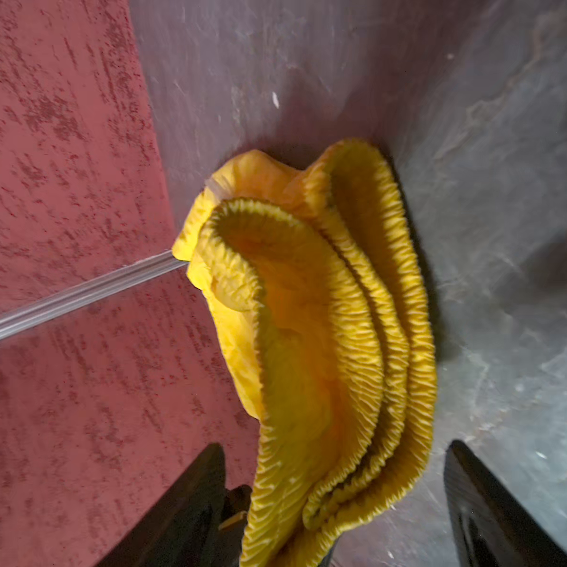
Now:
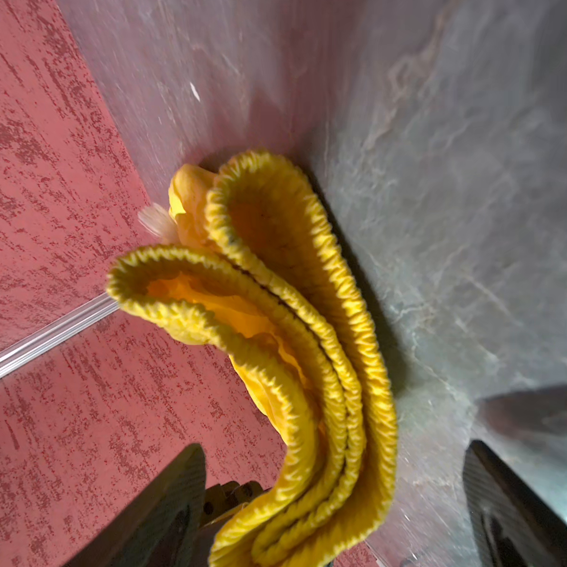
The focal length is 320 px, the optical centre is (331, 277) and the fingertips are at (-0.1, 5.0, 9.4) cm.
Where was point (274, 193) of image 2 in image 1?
[354, 180]
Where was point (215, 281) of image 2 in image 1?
[287, 244]
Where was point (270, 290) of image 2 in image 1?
[343, 255]
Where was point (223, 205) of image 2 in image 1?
[328, 174]
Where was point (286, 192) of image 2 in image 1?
[369, 179]
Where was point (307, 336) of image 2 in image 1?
[363, 301]
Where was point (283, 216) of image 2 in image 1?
[354, 202]
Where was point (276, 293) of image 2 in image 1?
[348, 258]
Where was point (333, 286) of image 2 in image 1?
[394, 263]
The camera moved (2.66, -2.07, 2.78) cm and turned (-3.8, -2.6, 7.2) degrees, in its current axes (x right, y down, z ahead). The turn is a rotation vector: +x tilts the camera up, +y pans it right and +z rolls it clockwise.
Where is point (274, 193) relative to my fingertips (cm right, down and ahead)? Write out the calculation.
Match in image 1: (354, 180)
Lens distortion: small
With the camera's turn undone = (354, 180) rotated by (3.8, 2.6, -7.2) degrees = (355, 153)
Parallax in x = 355 - 274 = 81 px
Pixels from centre = 355 - 331 = 24 px
Depth = (focal length × move right - pixels from centre × move ahead) / parallax = (320 × 2.66 - 24 × 2.78) / 81 = (851.2 - 66.72) / 81 = 784.48 / 81 = 9.7 cm
Right of the camera = (x - centre x) × depth / focal length = (274 - 331) × 9.7 / 320 = -1.7 cm
Down from the camera = (y - centre y) × depth / focal length = (193 - 277) × 9.7 / 320 = -2.5 cm
Offset = (right, down, depth) - fingertips = (-1.7, -2.5, 9.7) - (-0.1, 5.0, 9.4) = (-1.6, -7.5, 0.3) cm
Is that point where the fingertips would close? no
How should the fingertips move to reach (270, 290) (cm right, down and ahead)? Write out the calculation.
Match in image 1: (343, 255)
Lens distortion: small
With the camera's turn undone = (343, 255) rotated by (3.8, 2.6, -7.2) degrees = (353, 231)
Parallax in x = 353 - 270 = 83 px
Pixels from centre = 353 - 331 = 22 px
Depth = (focal length × move right - pixels from centre × move ahead) / parallax = (320 × 2.66 - 22 × 2.78) / 83 = (851.2 - 61.16) / 83 = 790.04 / 83 = 9.5 cm
Right of the camera = (x - centre x) × depth / focal length = (270 - 331) × 9.5 / 320 = -1.8 cm
Down from the camera = (y - centre y) × depth / focal length = (290 - 277) × 9.5 / 320 = 0.4 cm
Offset = (right, down, depth) - fingertips = (-1.8, 0.4, 9.5) - (-0.1, 5.0, 9.4) = (-1.7, -4.6, 0.1) cm
Is that point where the fingertips would close? no
